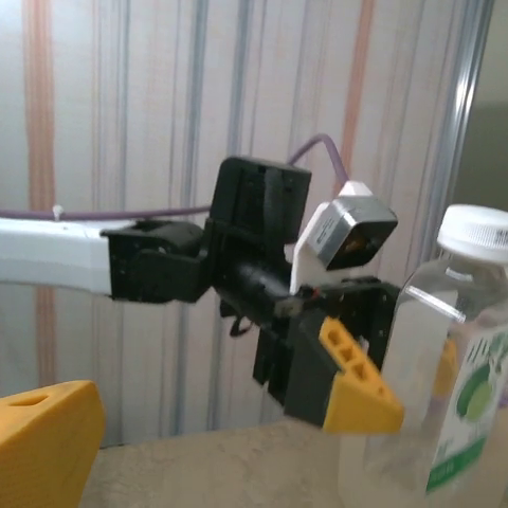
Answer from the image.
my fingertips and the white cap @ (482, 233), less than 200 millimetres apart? Yes.
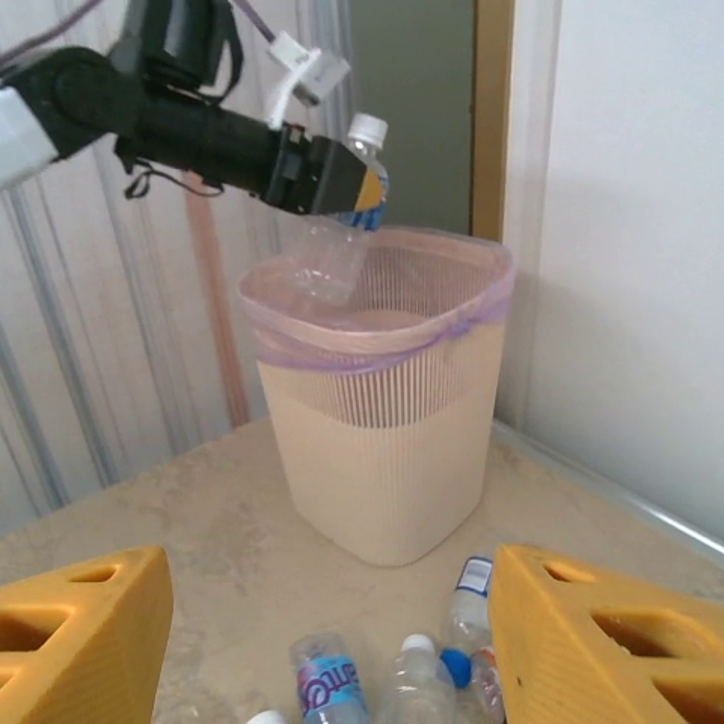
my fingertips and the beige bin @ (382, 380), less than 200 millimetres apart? No.
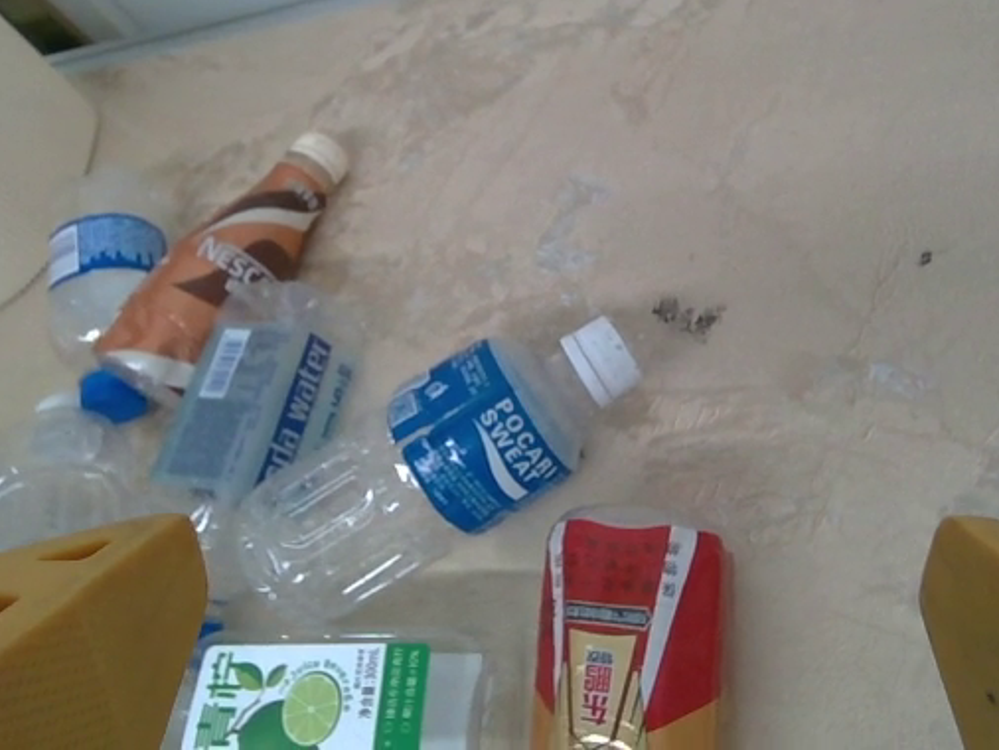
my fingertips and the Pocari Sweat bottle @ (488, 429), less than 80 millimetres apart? No.
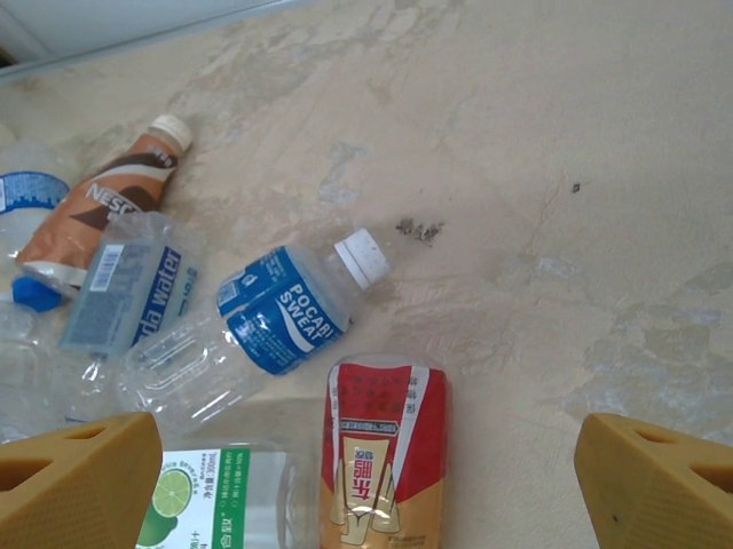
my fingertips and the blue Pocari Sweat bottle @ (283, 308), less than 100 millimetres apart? No.
